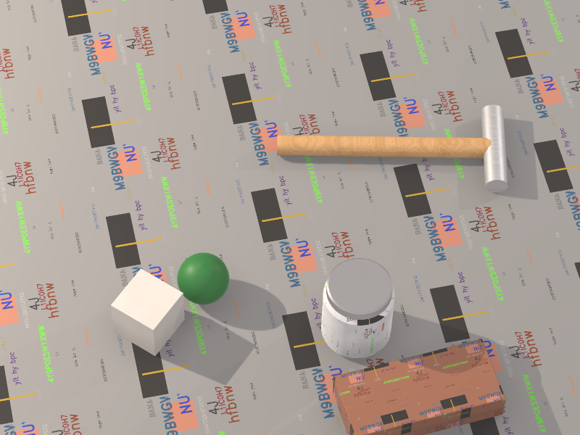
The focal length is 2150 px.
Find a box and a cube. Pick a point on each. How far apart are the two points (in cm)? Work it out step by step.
Box: pixel (420, 393), depth ≈ 236.2 cm
Cube: pixel (148, 312), depth ≈ 238.9 cm
Difference across the image ≈ 31.4 cm
Depth difference = 238.9 - 236.2 = 2.7 cm
Total distance = √(difference across the image² + depth difference²) = √(31.4² + 2.7²) = 31.5 cm
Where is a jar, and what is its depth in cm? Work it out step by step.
Pixel: (357, 308)
Edges: (355, 358), (360, 258)
Apparent size = √((360 - 355)² + (358 - 258)²) = 100 px
Real size ≈ 11.7 cm
Distance from the camera = focal length · real size / apparent size = 2150 · 11.7 / 100 = 251.6 cm
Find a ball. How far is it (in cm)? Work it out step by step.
Pixel: (203, 278)
Edges: (203, 252), (203, 304)
Apparent size = 304 - 252 = 52 px
Real size ≈ 5.8 cm
Distance from the camera = focal length · real size / apparent size = 2150 · 5.8 / 52 = 239.8 cm
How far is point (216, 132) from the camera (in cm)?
259.7
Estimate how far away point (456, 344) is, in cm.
244.0
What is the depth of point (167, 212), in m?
2.53
